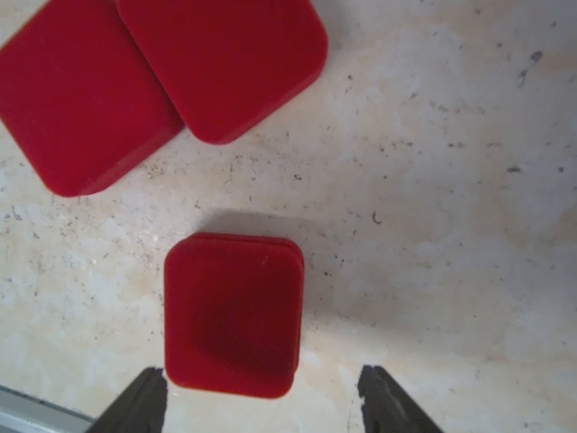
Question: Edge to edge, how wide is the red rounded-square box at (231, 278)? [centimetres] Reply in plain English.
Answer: Looks like 5.1 centimeters.

